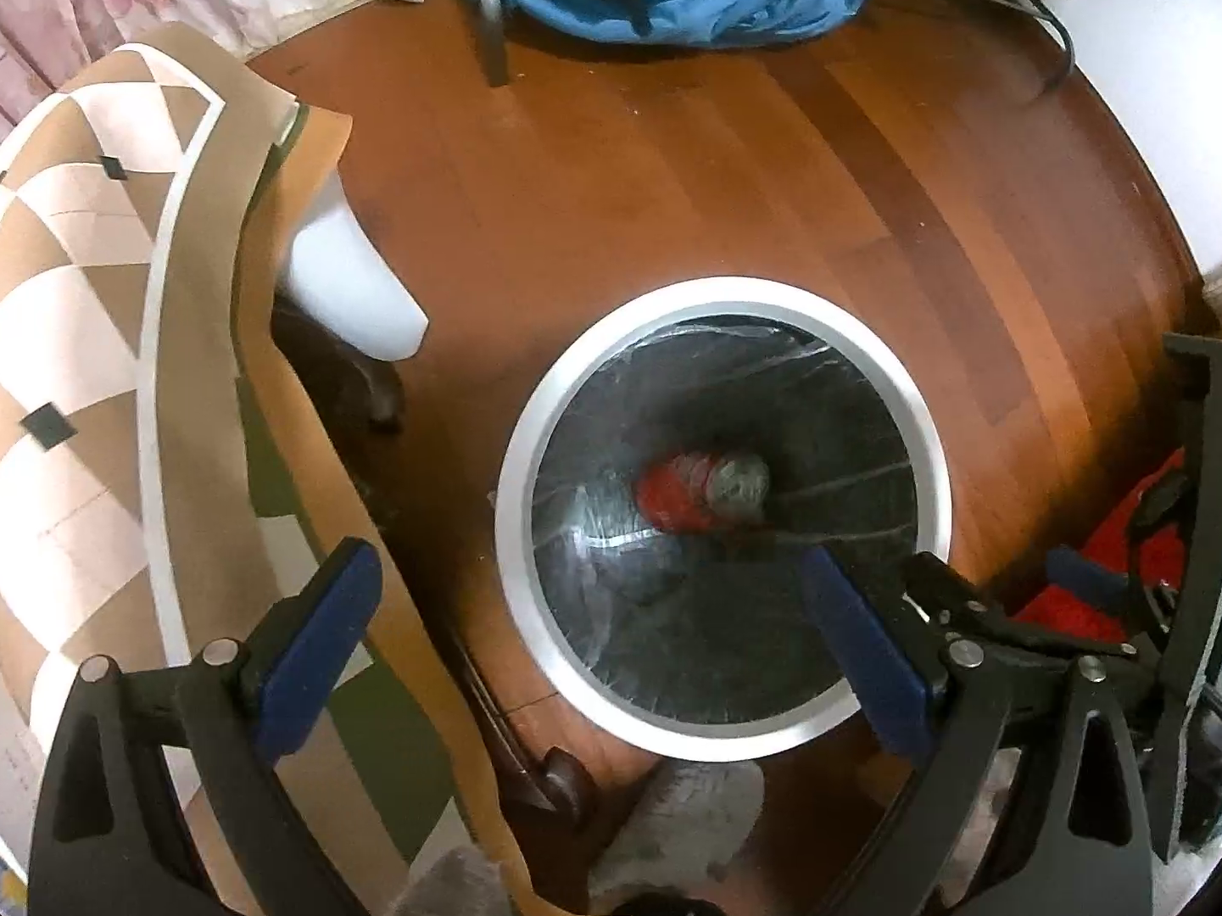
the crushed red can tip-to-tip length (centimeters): 11.5
